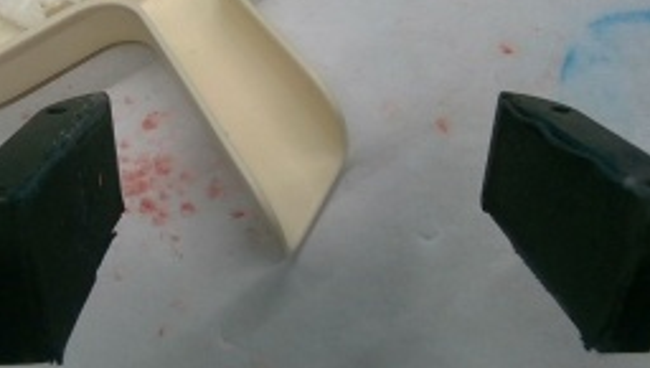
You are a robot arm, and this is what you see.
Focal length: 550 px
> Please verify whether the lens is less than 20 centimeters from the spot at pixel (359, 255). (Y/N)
Y
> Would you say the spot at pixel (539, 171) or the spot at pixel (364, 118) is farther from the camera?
the spot at pixel (364, 118)
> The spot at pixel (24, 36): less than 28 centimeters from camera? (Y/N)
Y
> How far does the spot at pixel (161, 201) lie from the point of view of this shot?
approximately 13.9 centimeters
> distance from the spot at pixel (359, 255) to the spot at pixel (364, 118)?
approximately 3.7 centimeters
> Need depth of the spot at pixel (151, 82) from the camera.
approximately 15.5 centimeters
